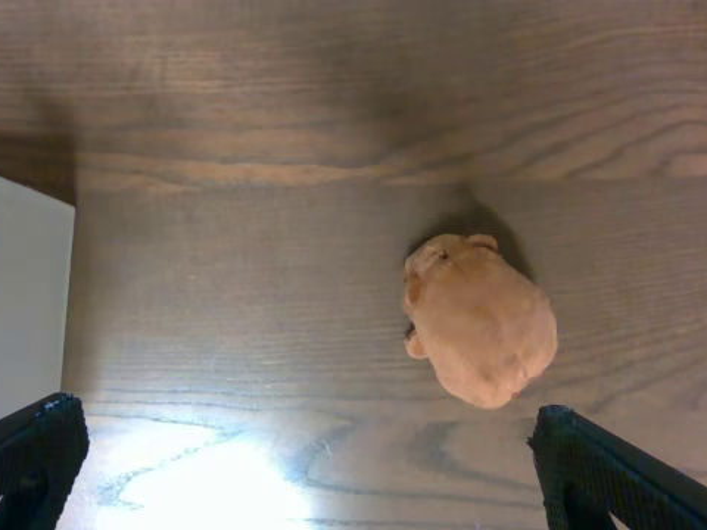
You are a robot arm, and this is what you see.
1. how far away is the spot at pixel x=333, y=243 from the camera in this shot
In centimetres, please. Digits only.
36.5
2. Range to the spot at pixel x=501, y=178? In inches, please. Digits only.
15.1
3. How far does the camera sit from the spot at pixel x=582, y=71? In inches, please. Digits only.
15.6
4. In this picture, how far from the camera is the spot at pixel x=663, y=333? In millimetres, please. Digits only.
386
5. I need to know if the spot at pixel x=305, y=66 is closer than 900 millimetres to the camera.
Yes.
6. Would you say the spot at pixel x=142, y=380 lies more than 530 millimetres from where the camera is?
No.
